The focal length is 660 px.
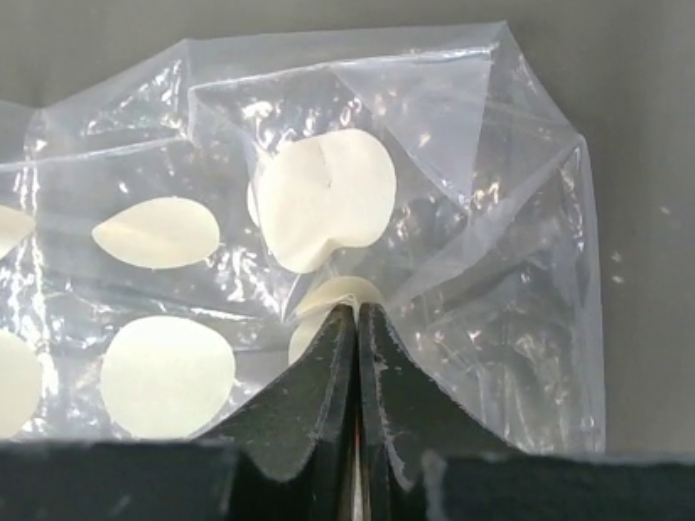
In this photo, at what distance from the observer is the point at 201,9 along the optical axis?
17.9cm

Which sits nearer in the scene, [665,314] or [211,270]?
[665,314]

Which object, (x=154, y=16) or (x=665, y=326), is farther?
(x=154, y=16)

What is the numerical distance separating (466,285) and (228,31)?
93 millimetres

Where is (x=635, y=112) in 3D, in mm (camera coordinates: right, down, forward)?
(63, -32, 141)

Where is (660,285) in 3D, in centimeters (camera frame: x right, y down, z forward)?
(7.1, 0.6, 14.6)

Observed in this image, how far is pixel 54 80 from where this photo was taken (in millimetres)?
207

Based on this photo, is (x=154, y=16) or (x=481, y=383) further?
(x=154, y=16)

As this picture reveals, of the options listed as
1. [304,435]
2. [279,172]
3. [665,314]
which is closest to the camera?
[304,435]

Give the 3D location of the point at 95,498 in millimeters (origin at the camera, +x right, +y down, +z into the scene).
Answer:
(-12, 12, 33)

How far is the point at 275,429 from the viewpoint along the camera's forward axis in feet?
0.269

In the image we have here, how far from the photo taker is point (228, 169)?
0.177 m

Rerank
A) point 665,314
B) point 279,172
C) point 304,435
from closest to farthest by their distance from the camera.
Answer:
1. point 304,435
2. point 665,314
3. point 279,172

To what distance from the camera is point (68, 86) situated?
8.05 inches

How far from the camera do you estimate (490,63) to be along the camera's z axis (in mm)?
151

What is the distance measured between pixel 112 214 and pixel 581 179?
0.127m

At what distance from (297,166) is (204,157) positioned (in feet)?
0.098

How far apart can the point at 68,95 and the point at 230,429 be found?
0.523 ft

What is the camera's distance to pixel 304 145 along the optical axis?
16.7cm

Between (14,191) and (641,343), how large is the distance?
0.180 m

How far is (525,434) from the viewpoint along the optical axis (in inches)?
6.43

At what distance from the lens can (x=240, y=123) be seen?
0.576 ft

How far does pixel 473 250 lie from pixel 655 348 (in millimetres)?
47
